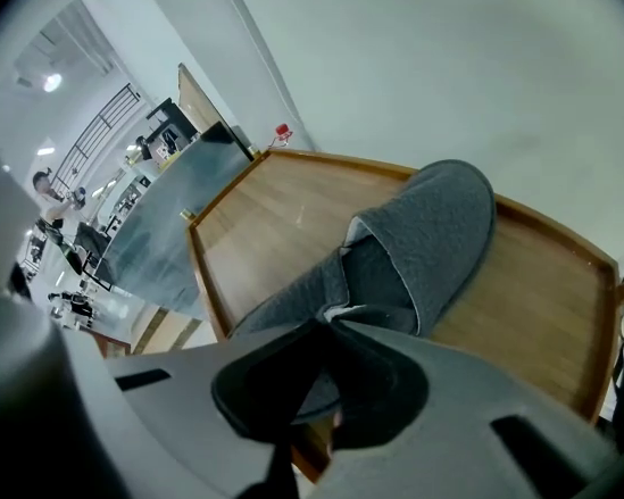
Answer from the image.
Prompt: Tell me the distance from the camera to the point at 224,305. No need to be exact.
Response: 21 cm from the camera.

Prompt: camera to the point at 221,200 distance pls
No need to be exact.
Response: It's roughly 37 cm from the lens.

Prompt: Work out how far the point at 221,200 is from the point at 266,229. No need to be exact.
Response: approx 21 cm

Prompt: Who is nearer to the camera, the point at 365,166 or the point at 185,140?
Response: The point at 365,166 is closer to the camera.

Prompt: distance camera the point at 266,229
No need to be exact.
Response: Close to 25 cm.

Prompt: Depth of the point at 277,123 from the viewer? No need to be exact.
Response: The camera is 39 cm from the point at 277,123.

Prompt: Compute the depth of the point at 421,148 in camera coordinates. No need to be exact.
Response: 26 cm, roughly.

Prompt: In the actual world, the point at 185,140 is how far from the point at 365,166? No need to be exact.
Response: About 62 cm, straight-line.

